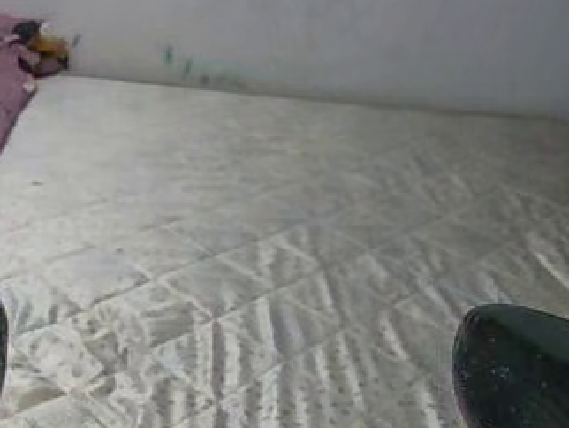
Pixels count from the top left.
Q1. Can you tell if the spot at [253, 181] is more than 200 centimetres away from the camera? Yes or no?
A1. No.

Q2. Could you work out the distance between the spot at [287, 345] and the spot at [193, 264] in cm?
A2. 17.2

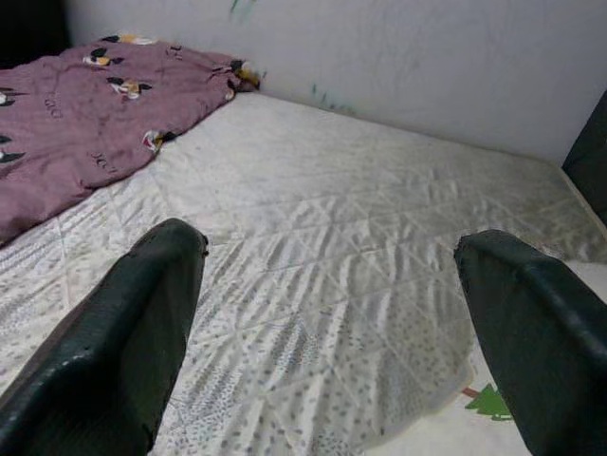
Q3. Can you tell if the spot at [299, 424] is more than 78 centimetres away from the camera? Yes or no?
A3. No.

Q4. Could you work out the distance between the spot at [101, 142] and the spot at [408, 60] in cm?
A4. 91.4

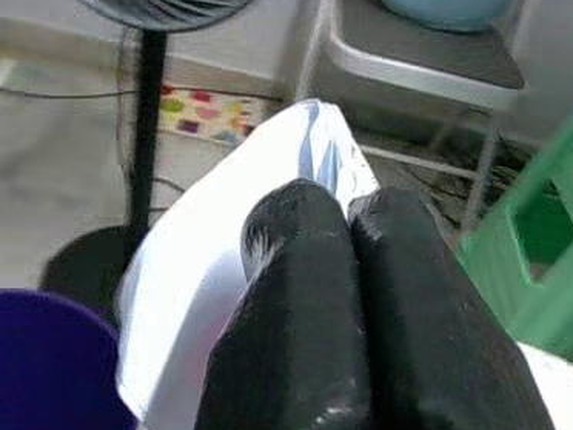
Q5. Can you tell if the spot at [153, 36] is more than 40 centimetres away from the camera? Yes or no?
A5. Yes.

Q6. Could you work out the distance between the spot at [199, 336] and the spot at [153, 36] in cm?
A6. 70.6

